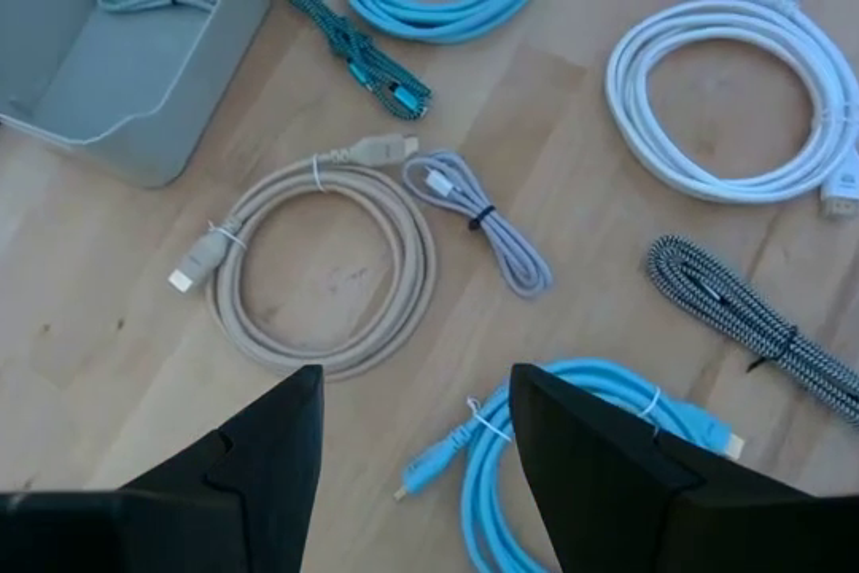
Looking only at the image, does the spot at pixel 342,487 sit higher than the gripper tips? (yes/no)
No.

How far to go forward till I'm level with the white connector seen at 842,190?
Estimated 20.6 cm.

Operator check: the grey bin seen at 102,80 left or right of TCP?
Left, that's it.

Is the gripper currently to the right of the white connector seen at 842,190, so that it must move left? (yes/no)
No

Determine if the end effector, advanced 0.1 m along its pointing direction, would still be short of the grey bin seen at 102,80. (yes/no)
Yes

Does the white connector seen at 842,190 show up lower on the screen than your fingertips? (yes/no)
No.

